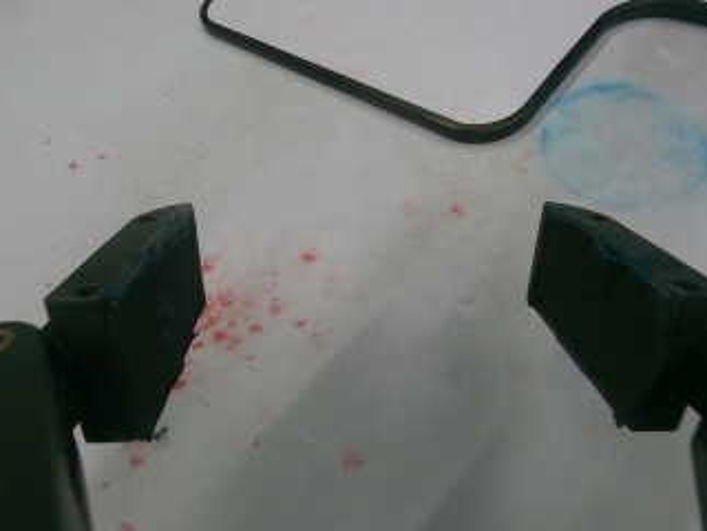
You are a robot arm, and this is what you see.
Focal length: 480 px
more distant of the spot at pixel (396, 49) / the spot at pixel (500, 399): the spot at pixel (396, 49)
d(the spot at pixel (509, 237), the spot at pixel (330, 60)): 9.8 centimetres
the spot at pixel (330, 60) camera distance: 17.9 centimetres
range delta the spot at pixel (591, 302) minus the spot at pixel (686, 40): -6.8 centimetres
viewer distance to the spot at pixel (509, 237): 13.3 centimetres
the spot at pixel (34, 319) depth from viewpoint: 14.7 centimetres
